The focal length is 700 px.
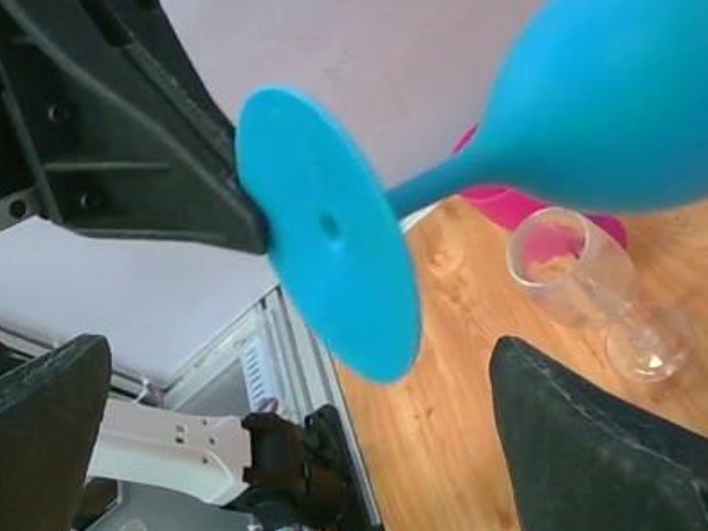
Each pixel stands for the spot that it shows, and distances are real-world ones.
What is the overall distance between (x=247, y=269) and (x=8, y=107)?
0.69 metres

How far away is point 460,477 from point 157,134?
519mm

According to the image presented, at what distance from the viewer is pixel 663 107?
0.17 m

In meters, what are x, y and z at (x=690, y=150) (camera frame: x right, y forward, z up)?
(0.084, 0.177, 0.029)

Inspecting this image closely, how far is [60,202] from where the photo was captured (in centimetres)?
21.8

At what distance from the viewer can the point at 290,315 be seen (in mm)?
882

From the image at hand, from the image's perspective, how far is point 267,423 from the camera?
0.63 metres

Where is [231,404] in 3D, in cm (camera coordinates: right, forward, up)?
(-15.6, 88.6, -17.6)

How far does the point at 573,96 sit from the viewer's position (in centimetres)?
17.5

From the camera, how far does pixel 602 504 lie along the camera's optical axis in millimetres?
92

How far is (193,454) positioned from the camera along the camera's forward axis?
56.3 centimetres

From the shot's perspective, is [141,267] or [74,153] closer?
[74,153]

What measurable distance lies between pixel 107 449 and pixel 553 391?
18.75 inches

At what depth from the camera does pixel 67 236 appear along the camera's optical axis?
782 mm

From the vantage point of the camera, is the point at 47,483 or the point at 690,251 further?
the point at 690,251

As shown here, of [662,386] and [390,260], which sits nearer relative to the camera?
[390,260]

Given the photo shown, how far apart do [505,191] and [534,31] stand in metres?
0.34

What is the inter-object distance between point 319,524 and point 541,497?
0.60 m

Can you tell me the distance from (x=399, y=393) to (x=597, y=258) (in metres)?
0.33

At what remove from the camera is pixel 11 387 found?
10.8 centimetres

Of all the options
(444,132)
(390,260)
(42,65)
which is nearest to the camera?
(390,260)

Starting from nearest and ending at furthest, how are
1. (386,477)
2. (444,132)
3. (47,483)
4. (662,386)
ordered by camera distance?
(47,483) → (662,386) → (386,477) → (444,132)

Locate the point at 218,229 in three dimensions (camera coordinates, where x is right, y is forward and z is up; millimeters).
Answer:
(-39, 199, 10)
